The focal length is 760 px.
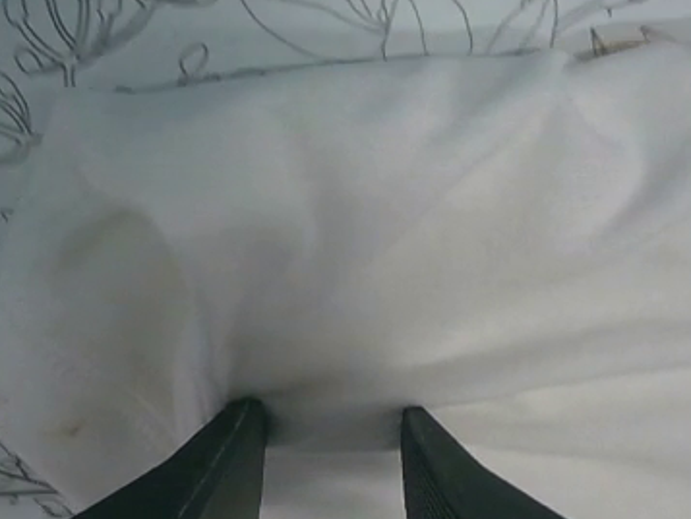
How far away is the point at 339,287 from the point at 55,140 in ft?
0.179

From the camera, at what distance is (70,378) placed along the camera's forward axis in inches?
5.51

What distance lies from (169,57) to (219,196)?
2.4 centimetres

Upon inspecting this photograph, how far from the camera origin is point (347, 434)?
5.81 inches

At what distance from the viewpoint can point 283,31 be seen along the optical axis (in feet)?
0.425

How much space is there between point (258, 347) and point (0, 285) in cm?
4.8

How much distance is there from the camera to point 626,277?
0.140 metres

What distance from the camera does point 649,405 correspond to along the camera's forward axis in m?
0.151

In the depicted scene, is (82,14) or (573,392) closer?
(82,14)

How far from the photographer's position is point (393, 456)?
15.0 centimetres

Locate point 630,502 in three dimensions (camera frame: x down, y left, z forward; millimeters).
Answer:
(53, -62, 161)

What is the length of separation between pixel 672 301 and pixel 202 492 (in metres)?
0.096

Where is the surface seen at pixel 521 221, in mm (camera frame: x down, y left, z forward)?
(-6, -31, 135)

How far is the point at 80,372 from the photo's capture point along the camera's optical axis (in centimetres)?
14.0

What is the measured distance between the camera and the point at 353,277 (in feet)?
0.443

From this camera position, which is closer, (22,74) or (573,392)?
(22,74)

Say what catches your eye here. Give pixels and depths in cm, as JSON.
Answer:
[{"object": "cream shirt", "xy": [600, 243], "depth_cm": 13.7}]
